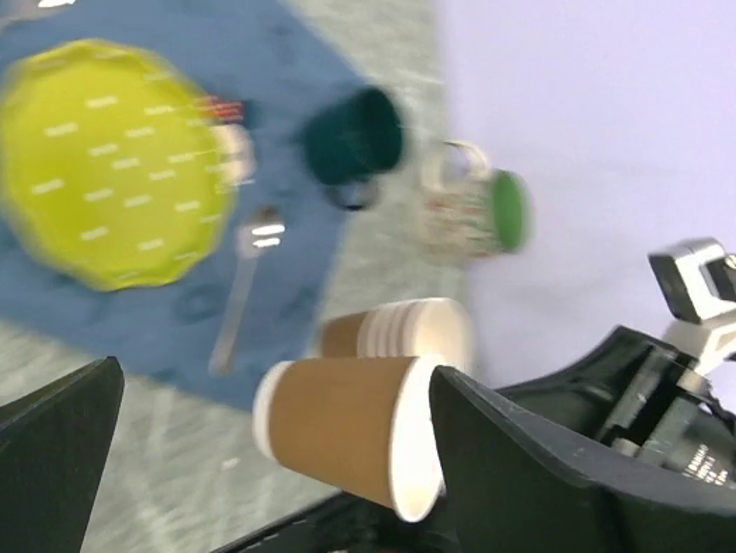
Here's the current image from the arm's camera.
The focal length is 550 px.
Prompt: lateral delta fingertips to the spoon at pixel (261, 232)
A) 3.1cm to the left
B) 3.1cm to the right
Response: A) 3.1cm to the left

Prompt: How far the fingers are from the yellow-green dotted plate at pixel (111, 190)?
A) 71.3cm
B) 146.6cm
C) 301.4cm
D) 34.7cm
Response: D) 34.7cm

Prompt: How far left/right must the TCP travel to sit in line with the dark green mug?
A) 5.9cm to the left
B) 5.9cm to the right
Response: B) 5.9cm to the right

Prompt: The tan cup at pixel (345, 421) sits on which side of the fingers, left or right?
A) left
B) right
Response: B) right

